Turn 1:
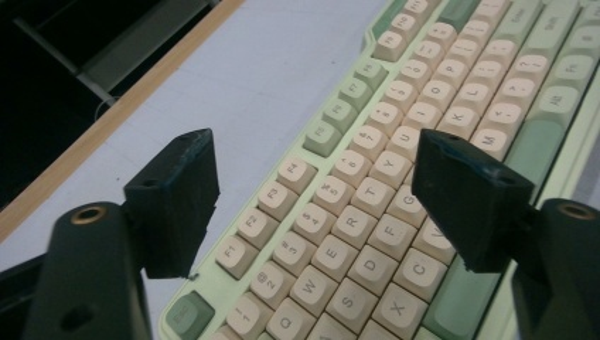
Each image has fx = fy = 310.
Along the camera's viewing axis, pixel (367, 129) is 178 mm out.
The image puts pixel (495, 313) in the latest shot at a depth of 122 mm.
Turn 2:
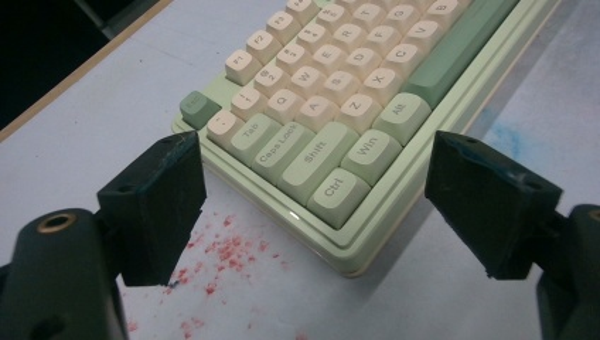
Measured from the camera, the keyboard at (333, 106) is 150 mm away.
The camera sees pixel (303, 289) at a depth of 136 mm.
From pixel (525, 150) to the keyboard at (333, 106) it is 88 mm.
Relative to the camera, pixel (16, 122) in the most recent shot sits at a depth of 385 mm.
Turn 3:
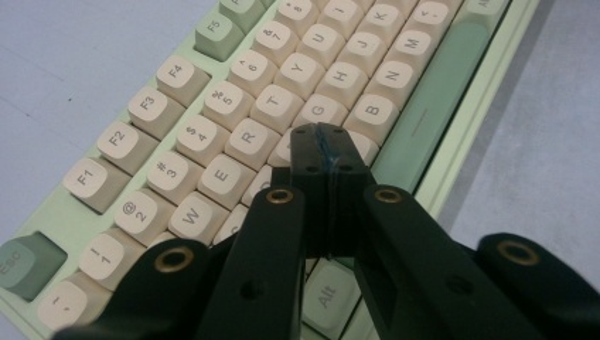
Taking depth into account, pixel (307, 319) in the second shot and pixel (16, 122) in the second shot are 461 mm apart.
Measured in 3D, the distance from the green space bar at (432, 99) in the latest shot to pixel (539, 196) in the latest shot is 62 mm.
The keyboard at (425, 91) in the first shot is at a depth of 182 mm.
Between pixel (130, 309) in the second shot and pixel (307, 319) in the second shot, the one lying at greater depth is pixel (130, 309) in the second shot.
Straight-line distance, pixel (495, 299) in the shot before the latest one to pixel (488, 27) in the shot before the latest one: 125 mm.
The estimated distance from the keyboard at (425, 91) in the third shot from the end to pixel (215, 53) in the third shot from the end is 268 mm.
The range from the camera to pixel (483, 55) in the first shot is 185 mm.
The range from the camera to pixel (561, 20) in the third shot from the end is 179 mm.
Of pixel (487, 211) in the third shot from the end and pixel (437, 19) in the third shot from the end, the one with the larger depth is pixel (437, 19) in the third shot from the end.
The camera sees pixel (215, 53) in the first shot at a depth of 363 mm.
